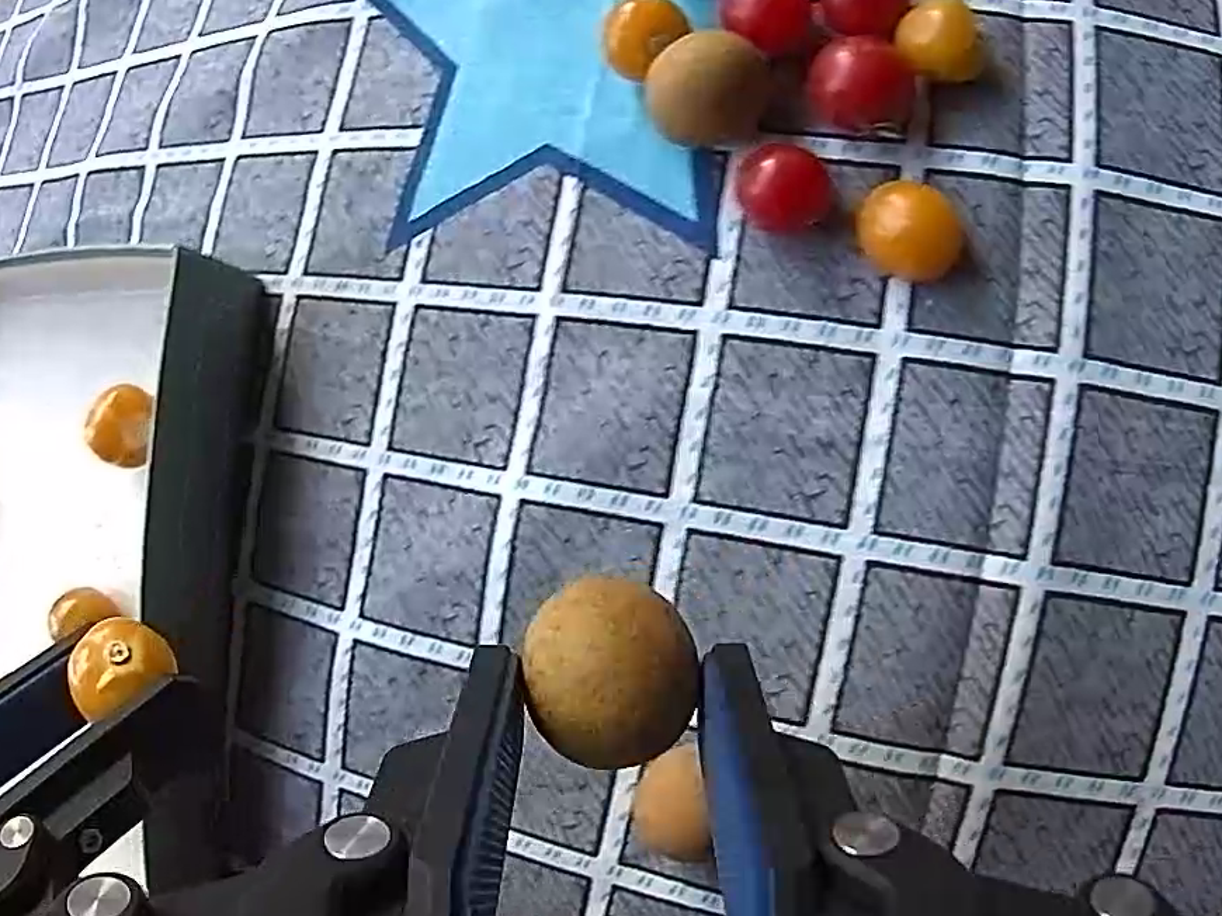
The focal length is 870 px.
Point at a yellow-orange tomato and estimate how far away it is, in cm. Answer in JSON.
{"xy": [910, 229], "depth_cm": 16.2}
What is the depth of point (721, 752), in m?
0.10
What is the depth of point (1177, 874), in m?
0.15
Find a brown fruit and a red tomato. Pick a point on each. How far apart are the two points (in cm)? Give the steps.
Brown fruit: pixel (607, 648), depth ≈ 11.5 cm
Red tomato: pixel (778, 179), depth ≈ 17.3 cm
Difference across the image ≈ 9.2 cm
Depth difference = 17.3 - 11.5 = 5.8 cm
Distance = √(difference across the image² + depth difference²) = √(9.2² + 5.8²) = 10.9 cm
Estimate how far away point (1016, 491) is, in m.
0.17
